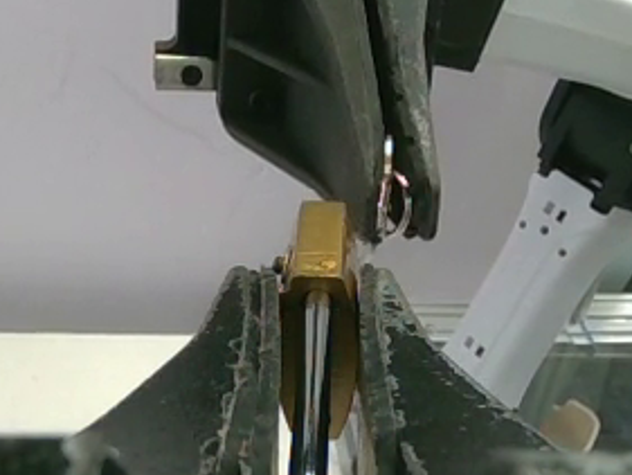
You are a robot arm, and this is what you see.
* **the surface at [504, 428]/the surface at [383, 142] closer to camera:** The surface at [504, 428].
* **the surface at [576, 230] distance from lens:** 21 inches.
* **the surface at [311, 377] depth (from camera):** 5 inches.
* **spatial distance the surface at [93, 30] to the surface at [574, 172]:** 16 inches.
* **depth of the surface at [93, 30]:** 29 inches.
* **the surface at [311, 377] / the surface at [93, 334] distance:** 30 inches.
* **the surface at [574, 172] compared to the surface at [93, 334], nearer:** The surface at [574, 172].
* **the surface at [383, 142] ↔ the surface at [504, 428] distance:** 4 inches.
